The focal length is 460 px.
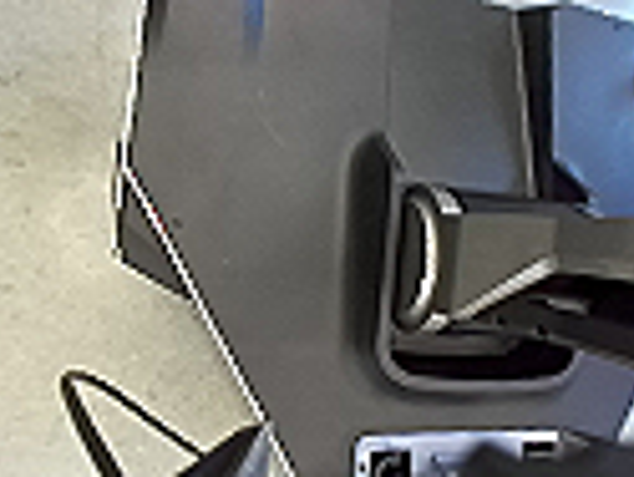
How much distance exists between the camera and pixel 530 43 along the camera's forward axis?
20.28 inches

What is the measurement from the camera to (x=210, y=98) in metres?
0.403

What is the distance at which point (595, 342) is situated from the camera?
238 millimetres

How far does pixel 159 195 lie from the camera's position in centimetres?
38.5

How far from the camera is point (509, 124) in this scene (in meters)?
0.505

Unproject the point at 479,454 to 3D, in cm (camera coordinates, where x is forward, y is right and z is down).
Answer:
(40.9, 14.6, 19.5)

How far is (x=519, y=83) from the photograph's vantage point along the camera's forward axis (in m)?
0.516

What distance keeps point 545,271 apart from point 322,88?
258 millimetres

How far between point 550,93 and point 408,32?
0.167 metres

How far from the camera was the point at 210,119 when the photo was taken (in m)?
0.401

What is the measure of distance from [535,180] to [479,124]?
0.086 meters

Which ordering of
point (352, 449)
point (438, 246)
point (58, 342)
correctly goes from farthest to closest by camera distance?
point (58, 342)
point (352, 449)
point (438, 246)

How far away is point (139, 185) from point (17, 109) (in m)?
0.406

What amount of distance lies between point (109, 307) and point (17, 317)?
11.9cm

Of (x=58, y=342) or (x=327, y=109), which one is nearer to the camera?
(x=327, y=109)

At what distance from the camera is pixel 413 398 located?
0.414 meters

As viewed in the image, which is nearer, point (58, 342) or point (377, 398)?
point (377, 398)

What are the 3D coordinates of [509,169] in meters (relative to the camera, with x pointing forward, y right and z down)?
(0.498, 0.212, -0.075)

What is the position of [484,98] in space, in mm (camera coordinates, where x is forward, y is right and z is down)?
(503, 186, -155)

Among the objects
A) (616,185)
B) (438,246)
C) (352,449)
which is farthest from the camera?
(616,185)

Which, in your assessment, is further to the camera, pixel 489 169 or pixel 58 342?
pixel 58 342

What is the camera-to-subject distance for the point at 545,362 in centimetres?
44.2

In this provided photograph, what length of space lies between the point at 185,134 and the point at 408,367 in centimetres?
28.1
